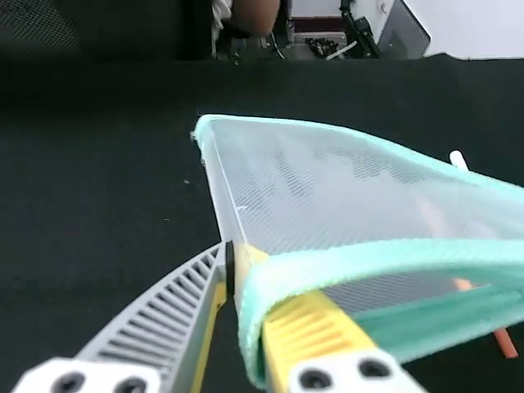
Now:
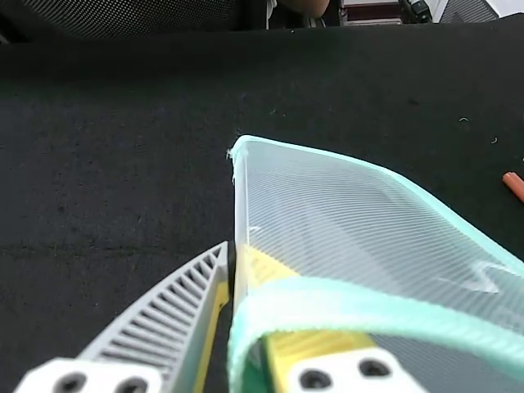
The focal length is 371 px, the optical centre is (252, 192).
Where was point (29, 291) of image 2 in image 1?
out of view
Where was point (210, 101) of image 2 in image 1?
[155, 133]
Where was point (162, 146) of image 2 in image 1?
[105, 180]
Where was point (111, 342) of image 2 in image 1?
on the gripper
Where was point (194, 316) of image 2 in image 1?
on the gripper
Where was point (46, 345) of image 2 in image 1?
out of view
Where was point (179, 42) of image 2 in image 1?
[124, 71]
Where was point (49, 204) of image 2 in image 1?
out of view
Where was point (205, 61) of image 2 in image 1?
[150, 91]
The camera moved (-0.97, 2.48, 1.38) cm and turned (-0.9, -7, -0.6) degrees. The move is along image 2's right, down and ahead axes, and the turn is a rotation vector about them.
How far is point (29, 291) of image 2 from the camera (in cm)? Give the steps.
Same point in image 1: out of view, so can't triangulate
Estimated depth: about 27.9 cm
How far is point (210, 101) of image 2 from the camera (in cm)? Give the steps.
Same point in image 1: (155, 133)
Lens distortion: small
Corrected for the turn = (155, 133) rotated by (0.9, 7, 0.6) degrees = (203, 128)
Shift in y = 128 - 101 = 27 px
Pixels from centre = 128 - 192 = -64 px
Depth = (focal length * move down - pixels from centre * move ahead) / shift = (371 * 2.48 - (-64) * 1.38) / 27 = (920.08 - (-88.32)) / 27 = 1008.4 / 27 = 37.3 cm
